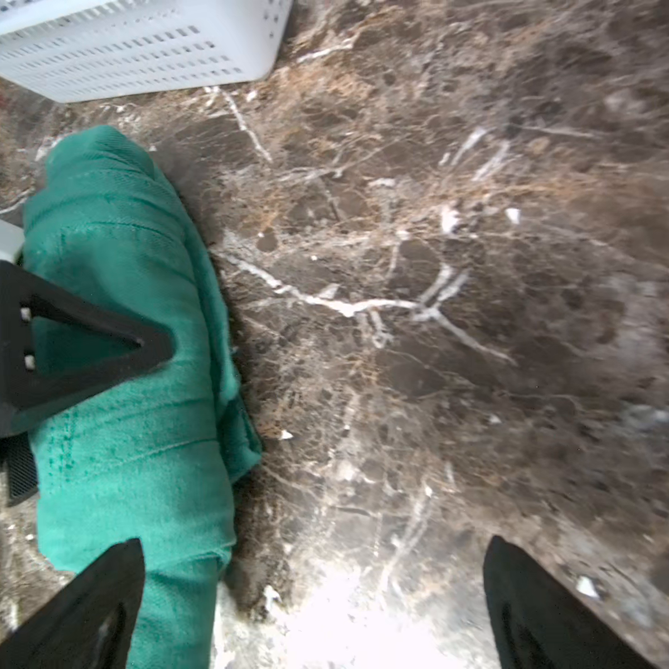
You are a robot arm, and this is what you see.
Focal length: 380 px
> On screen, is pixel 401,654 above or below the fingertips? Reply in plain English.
In the photo, pixel 401,654 is below the fingertips.
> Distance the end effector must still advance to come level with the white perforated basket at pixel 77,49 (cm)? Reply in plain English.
Along where the gripper points, the separation between its tips and the white perforated basket at pixel 77,49 is 28.2 cm.
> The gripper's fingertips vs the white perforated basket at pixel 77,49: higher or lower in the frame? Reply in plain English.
In the frame, the gripper's fingertips appear lower than the white perforated basket at pixel 77,49.
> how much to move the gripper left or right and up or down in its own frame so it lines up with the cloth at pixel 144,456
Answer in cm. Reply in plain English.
In the gripper's frame, pointing the fingers straight at the cloth at pixel 144,456 calls for a shift of 7.9 cm left and 3.7 cm down.
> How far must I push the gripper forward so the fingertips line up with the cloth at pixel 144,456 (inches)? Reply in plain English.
In the pointing direction, the distance still to close between the jaws and the cloth at pixel 144,456 is 2.9 in.
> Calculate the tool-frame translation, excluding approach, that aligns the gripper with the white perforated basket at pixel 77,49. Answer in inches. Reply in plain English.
To line the gripper up with the white perforated basket at pixel 77,49 in its own frame, it should move 7.0 in left and 5.8 in up.
